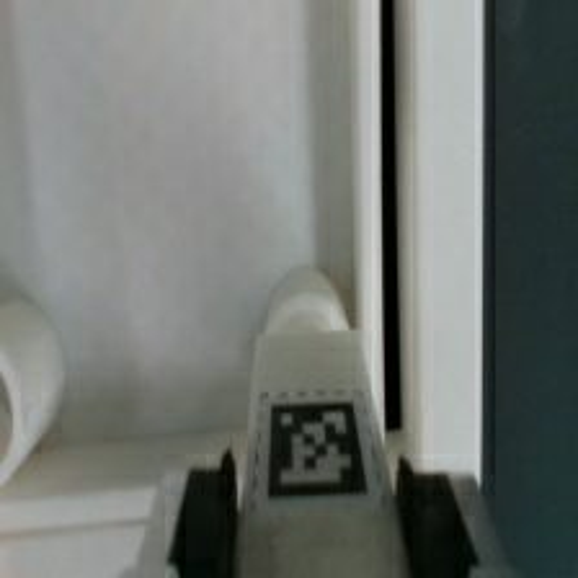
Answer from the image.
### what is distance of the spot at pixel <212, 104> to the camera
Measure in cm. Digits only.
15.4

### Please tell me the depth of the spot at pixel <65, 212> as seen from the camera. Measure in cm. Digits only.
15.9

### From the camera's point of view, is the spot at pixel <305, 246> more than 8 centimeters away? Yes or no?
yes

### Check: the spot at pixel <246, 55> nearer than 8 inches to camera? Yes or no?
yes

